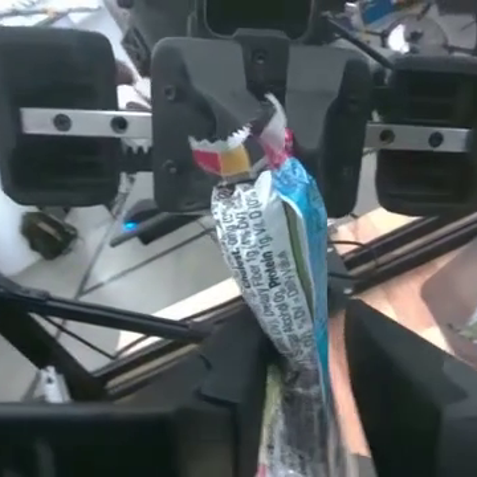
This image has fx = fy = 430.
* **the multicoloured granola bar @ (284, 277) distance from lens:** 8.4 cm.
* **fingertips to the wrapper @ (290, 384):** Left 0.5 cm / down 0.7 cm / back 1.8 cm.
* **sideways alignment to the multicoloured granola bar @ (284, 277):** Left 0.7 cm.
